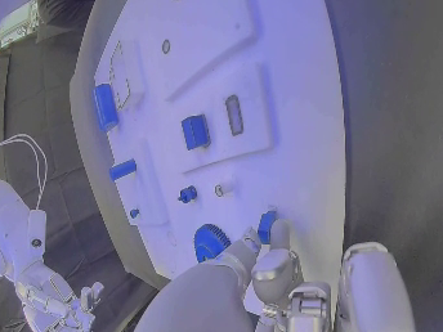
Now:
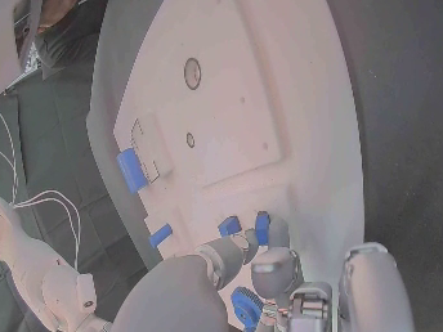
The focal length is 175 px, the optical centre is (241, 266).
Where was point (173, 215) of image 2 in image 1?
[139, 149]
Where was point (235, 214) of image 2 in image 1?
[201, 114]
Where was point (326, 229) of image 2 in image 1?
[301, 107]
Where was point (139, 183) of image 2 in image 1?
[109, 117]
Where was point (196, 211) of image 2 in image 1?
[162, 133]
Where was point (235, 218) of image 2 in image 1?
[201, 115]
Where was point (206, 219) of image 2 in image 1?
[172, 137]
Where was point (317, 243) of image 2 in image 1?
[292, 128]
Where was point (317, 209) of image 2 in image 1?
[290, 84]
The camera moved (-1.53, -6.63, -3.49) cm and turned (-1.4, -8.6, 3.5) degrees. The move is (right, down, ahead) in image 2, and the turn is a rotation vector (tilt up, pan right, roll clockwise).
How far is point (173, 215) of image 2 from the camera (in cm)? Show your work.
In image 1: (139, 149)
Lens distortion: too large to triangulate
Estimated depth ≈ 24.4 cm
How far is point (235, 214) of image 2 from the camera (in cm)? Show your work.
In image 1: (201, 114)
Lens distortion: too large to triangulate
Estimated depth ≈ 16.4 cm
